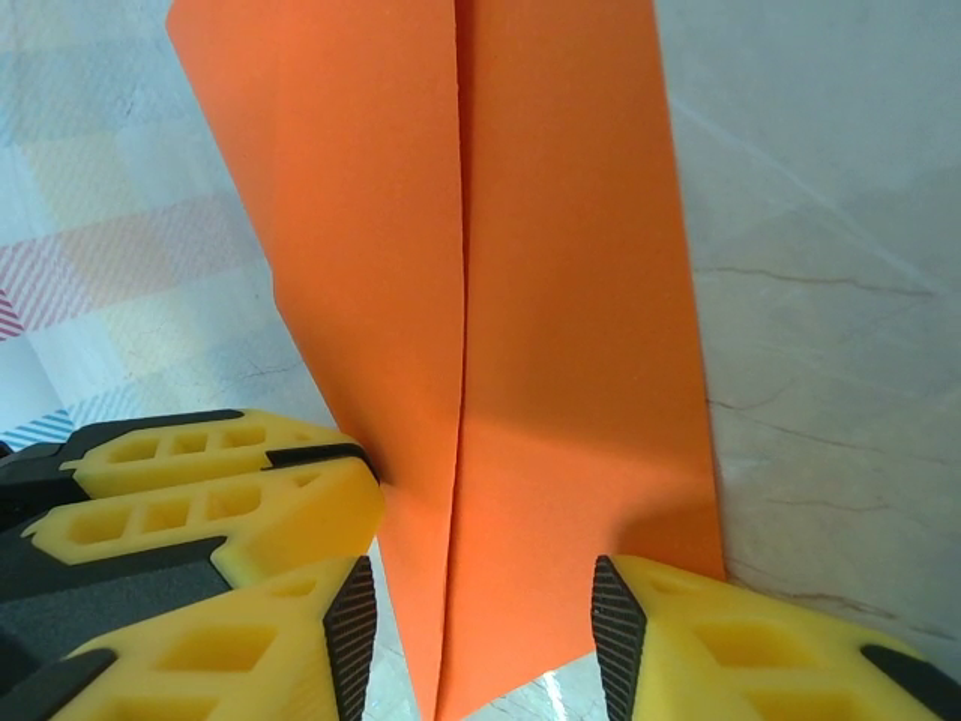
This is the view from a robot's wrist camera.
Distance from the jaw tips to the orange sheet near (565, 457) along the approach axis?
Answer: roughly 0.011 meters
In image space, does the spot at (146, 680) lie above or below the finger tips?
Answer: below
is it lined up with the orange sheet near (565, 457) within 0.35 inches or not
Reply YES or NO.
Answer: NO
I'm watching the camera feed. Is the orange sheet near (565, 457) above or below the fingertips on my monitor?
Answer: above
